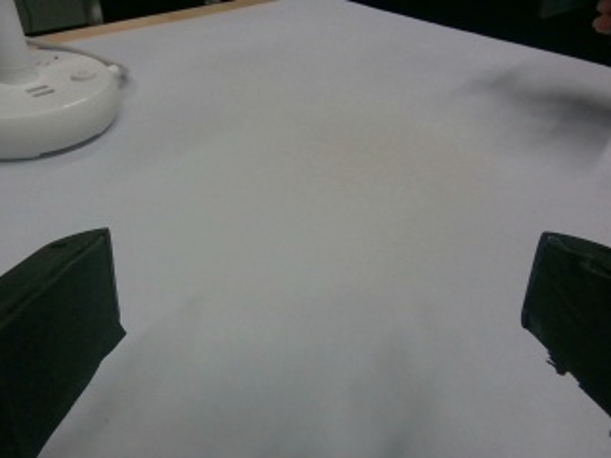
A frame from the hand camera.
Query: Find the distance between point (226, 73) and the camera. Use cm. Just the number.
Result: 38.3
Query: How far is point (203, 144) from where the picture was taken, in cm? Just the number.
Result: 28.2
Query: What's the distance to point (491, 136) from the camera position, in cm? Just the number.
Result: 33.9
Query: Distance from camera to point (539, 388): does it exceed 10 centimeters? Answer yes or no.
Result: yes
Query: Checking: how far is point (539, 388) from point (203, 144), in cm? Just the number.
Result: 23.3
